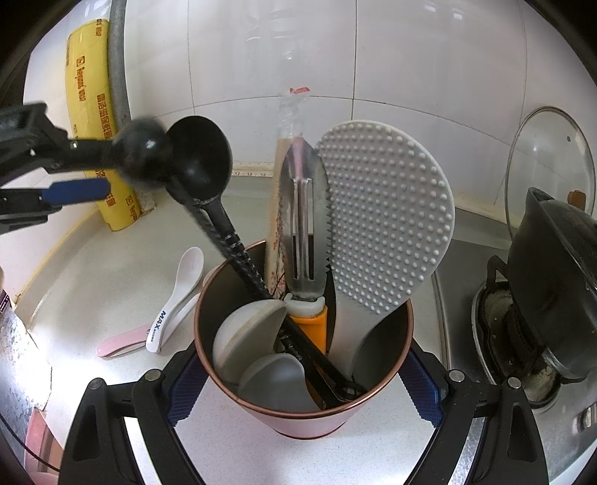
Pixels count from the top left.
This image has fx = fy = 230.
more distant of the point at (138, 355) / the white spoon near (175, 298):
white spoon near (175, 298)
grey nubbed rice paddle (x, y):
(384, 223)
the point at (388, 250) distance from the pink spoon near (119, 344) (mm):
289
